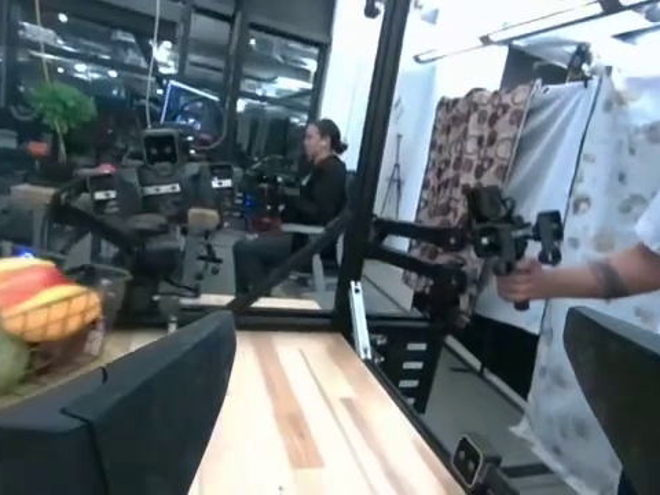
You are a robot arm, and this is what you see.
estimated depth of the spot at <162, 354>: 82 millimeters.
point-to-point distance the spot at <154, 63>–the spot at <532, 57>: 3283 millimeters.
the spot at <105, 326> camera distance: 645 millimeters.
